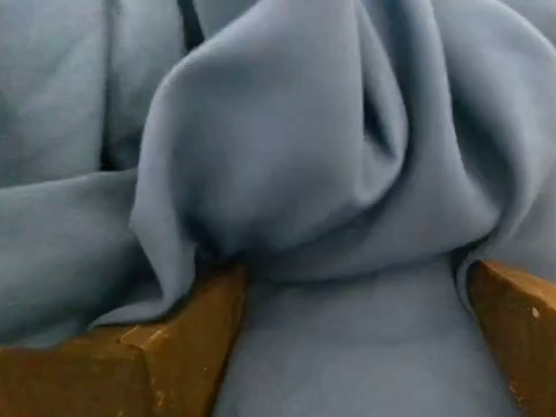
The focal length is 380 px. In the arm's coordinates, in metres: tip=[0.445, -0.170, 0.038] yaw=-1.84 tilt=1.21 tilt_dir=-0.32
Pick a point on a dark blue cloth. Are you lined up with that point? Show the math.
Dark blue cloth: at (346, 242)
Where the gripper would land if lowered straight down: (360, 277)
Gap right in the image ≈ -0.007 m
Gap up in the image ≈ -0.004 m
Image right, in the arm's axes = (cos(yaw), sin(yaw)) = (cos(-1.84), sin(-1.84)) = (-0.266, -0.964)
Image up, in the arm's axes = (-sin(yaw), cos(yaw)) = (0.964, -0.266)
Move = gap right × image right + gap up × image up = -0.007 × (-0.266, -0.964) + (-0.004) × (0.964, -0.266) = (-0.002, 0.008) m
Goal = tip + move = (0.445, -0.170) + (-0.002, 0.008) = (0.443, -0.162) m
Distance to move = √((-0.002)² + 0.008²) = 0.008 m
Lined up (within 0.02 m)? 0.008 < 0.02, so yes
